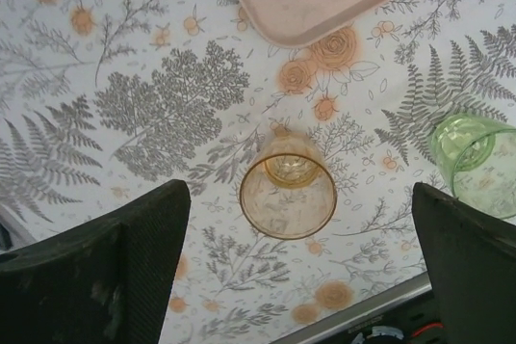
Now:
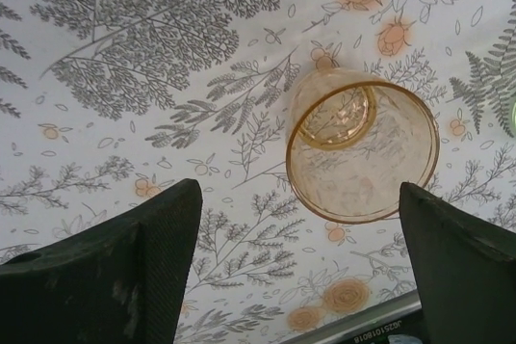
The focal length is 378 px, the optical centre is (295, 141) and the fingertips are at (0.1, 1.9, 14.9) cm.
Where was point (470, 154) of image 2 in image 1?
[406, 181]
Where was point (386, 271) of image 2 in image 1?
[361, 274]
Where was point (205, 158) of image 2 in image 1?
[213, 200]
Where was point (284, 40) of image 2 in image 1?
[250, 120]
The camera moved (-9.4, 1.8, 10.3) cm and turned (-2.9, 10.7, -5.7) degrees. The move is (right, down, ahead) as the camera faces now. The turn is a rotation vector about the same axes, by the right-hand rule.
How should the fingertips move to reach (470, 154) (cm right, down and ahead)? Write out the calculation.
Same point in image 1: (406, 181)
Lens distortion: small
With the camera's turn undone = (406, 181) rotated by (2.9, -10.7, 5.7) degrees = (329, 168)
Shift in x = 329 − 470 = -141 px
Pixels from centre = 329 − 295 = 34 px
Depth = (focal length × move right − pixels from centre × move ahead) / shift = (378 × (-9.4) − 34 × 10.3) / (-141) = (-3553.2 − 350.2) / (-141) = -3903.4 / (-141) = 27.7 cm
Right of the camera = (x − centre x) × depth / focal length = (470 − 295) × 27.7 / 378 = 12.8 cm
Down from the camera = (y − centre y) × depth / focal length = (154 − 141) × 27.7 / 378 = 1.0 cm
From the fingertips = (right, down, depth) − fingertips = (12.8, 1.0, 27.7) − (0.1, 1.9, 14.9) = (12.7, -0.9, 12.8) cm
Would the fingertips close on that exact spot? no
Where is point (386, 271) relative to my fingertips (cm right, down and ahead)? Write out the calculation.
Same point in image 1: (361, 274)
Lens distortion: small
With the camera's turn undone = (361, 274) rotated by (2.9, -10.7, 5.7) degrees = (277, 254)
Shift in x = 277 − 386 = -109 px
Pixels from centre = 277 − 295 = -18 px
Depth = (focal length × move right − pixels from centre × move ahead) / shift = (378 × (-9.4) − (-18) × 10.3) / (-109) = (-3553.2 − (-185.4)) / (-109) = -3367.8 / (-109) = 30.9 cm
Right of the camera = (x − centre x) × depth / focal length = (386 − 295) × 30.9 / 378 = 7.4 cm
Down from the camera = (y − centre y) × depth / focal length = (271 − 141) × 30.9 / 378 = 10.6 cm
From the fingertips = (right, down, depth) − fingertips = (7.4, 10.6, 30.9) − (0.1, 1.9, 14.9) = (7.3, 8.7, 16.0) cm
Would the fingertips close on that exact spot? no
